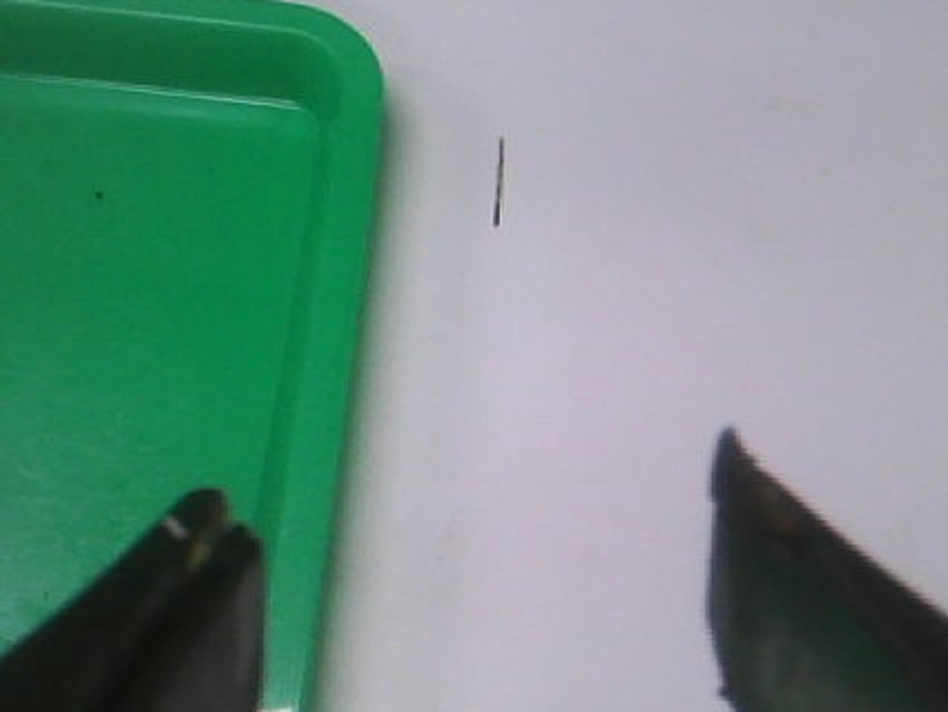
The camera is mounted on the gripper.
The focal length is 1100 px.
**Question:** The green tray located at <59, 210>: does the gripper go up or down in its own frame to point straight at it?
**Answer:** The gripper should go down.

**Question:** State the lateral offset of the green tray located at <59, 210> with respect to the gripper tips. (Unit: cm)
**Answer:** Roughly 13.8 centimeters left.

